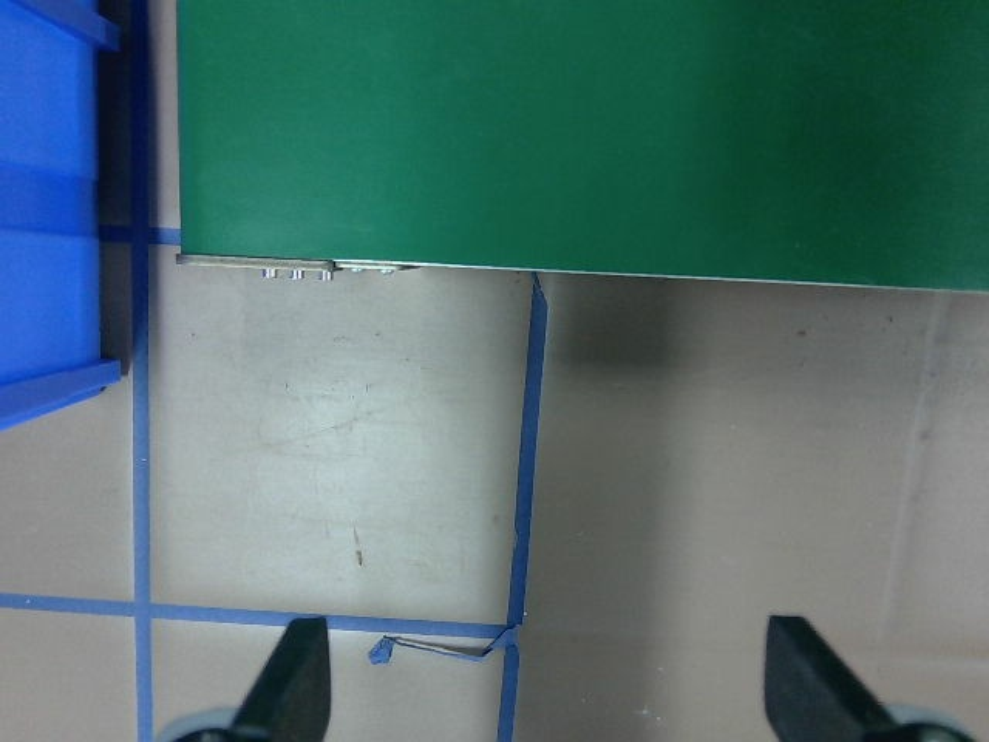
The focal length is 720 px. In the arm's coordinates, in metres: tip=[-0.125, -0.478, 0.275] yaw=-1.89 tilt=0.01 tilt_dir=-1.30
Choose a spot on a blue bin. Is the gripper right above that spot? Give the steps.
Blue bin: pixel (53, 367)
Going straight down, the gripper lands at: (518, 417)
Gap right in the picture ≈ -0.250 m
Gap up in the picture ≈ 0.043 m
Picture right, in the arm's axes = (cos(yaw), sin(yaw)) = (cos(-1.89), sin(-1.89)) = (-0.314, -0.949)
Picture up, in the arm's axes = (-sin(yaw), cos(yaw)) = (0.949, -0.314)
Move = gap right * picture right + gap up * picture up = -0.250 * (-0.314, -0.949) + 0.043 * (0.949, -0.314) = (0.119, 0.224) m
Target = tip + move = (-0.125, -0.478) + (0.119, 0.224) = (-0.006, -0.254) m
Length of the move = sqrt(0.119^2 + 0.224^2) = 0.254 m
Lined up (within 0.02 m)? 0.254 >= 0.02, so no
